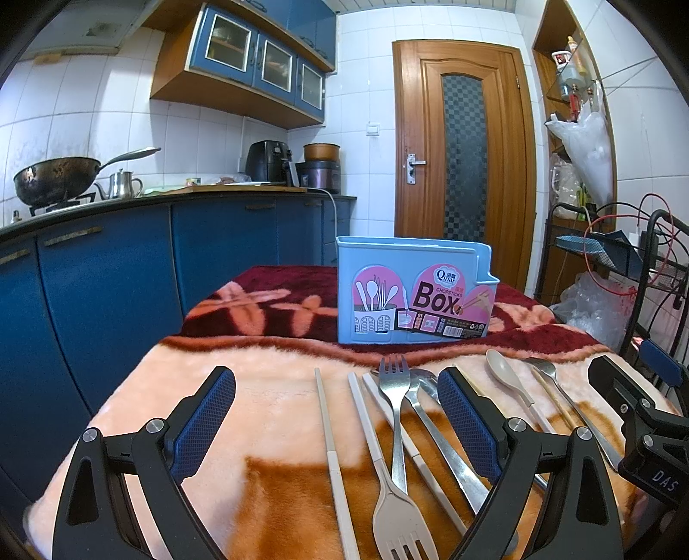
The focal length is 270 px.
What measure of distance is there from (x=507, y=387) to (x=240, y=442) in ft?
0.71

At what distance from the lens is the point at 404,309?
0.867ft

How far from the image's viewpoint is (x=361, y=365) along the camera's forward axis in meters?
0.24

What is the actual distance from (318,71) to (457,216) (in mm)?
1305

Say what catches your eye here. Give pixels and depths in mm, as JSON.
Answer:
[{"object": "steel fork", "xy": [393, 401], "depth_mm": 174}, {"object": "blanket-covered table", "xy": [259, 409], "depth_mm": 175}]

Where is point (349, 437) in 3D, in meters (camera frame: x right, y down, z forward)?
(0.007, 0.092, 0.155)

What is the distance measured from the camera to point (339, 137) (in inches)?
59.70

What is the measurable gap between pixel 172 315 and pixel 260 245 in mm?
421

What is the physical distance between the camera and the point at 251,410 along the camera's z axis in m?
0.17

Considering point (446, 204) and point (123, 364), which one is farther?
point (446, 204)

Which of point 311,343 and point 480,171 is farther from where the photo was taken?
point 480,171

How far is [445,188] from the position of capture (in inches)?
51.85

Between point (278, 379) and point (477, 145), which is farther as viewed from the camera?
point (477, 145)

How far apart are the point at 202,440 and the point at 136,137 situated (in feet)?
4.13

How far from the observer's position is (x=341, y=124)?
1483 millimetres

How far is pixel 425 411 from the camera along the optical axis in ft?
0.57

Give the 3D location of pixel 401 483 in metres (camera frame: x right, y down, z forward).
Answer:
(0.034, 0.102, 0.115)

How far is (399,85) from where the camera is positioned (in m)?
1.20
